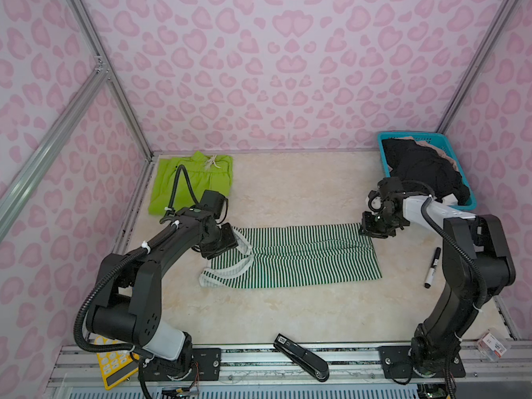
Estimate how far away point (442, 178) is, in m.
0.996
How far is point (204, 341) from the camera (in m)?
0.796
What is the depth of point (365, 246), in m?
0.931
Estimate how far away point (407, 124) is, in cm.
117.7
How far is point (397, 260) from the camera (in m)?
0.921
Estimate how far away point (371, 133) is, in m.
1.209
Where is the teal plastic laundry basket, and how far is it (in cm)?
(440, 142), 113.2 cm
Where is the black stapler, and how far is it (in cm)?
(313, 364), 69.8 cm
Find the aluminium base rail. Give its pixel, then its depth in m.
(524, 372), 0.735 m
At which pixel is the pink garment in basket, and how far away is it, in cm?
(423, 142), 114.6 cm
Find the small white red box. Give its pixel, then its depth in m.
(489, 346), 0.753 m
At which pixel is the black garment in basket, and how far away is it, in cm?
(448, 182), 99.3 cm
